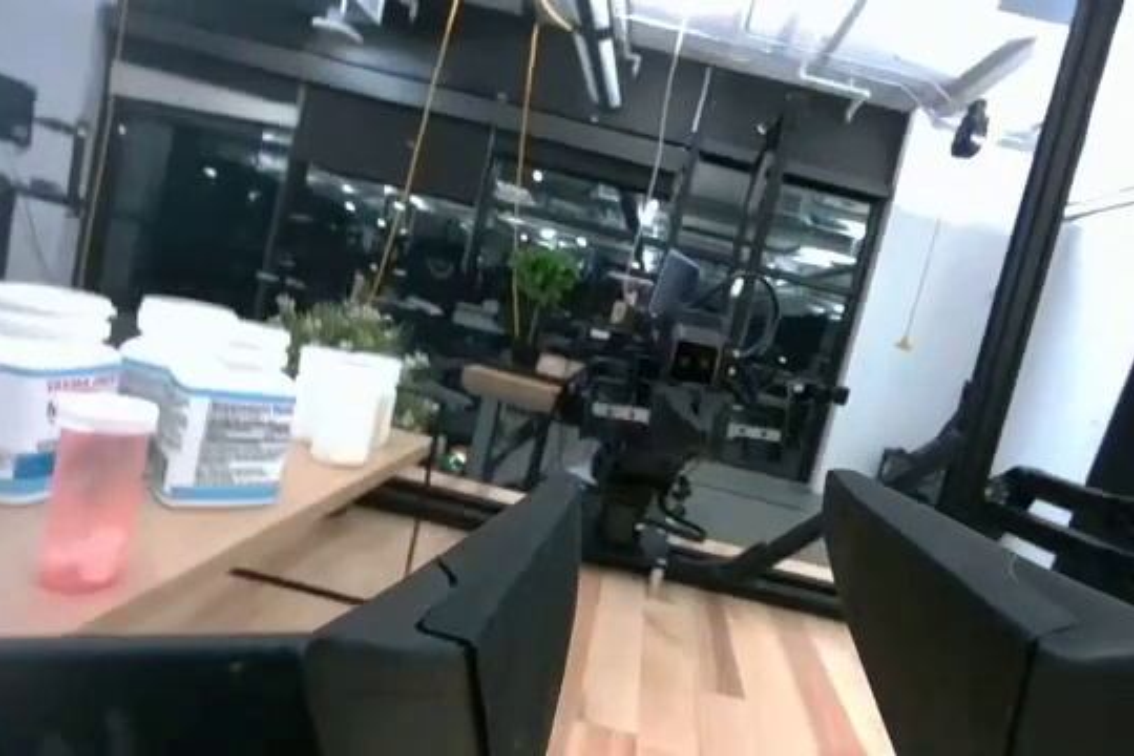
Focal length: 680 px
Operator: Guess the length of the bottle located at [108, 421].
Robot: around 6.6 centimeters
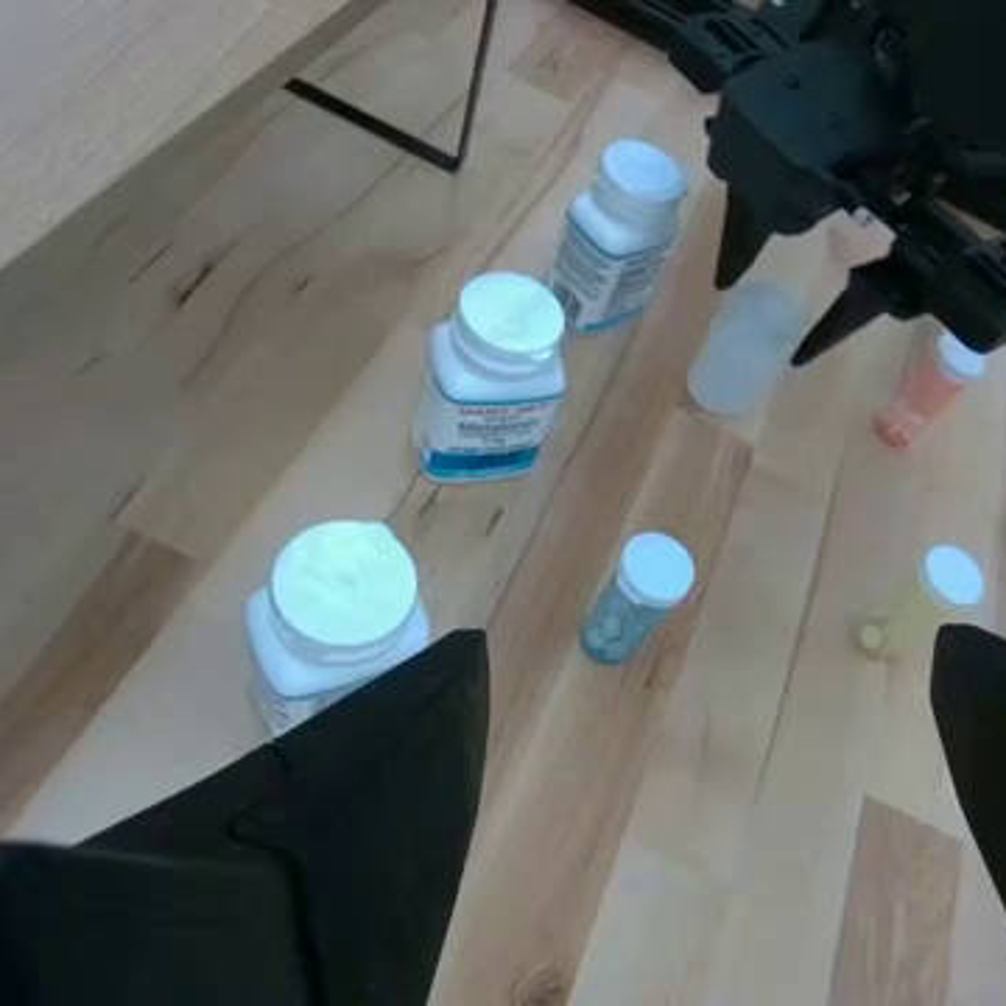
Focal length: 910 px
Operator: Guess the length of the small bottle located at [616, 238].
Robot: around 9.1 centimeters
